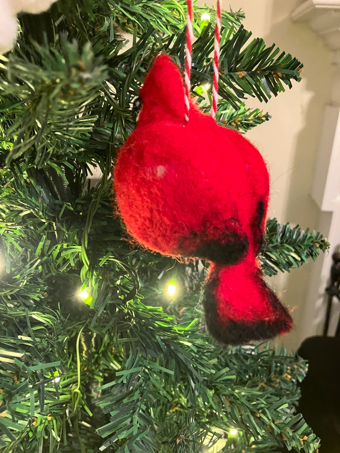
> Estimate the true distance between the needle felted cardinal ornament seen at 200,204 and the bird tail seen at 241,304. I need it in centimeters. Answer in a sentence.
It's about 4.7 centimetres.
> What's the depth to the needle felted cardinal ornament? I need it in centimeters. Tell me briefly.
12.1 centimetres or so.
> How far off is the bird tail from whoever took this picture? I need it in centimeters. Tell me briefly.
14.3 centimetres from the camera.
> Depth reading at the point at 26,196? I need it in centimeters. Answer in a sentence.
I'd estimate 16.3 centimetres.
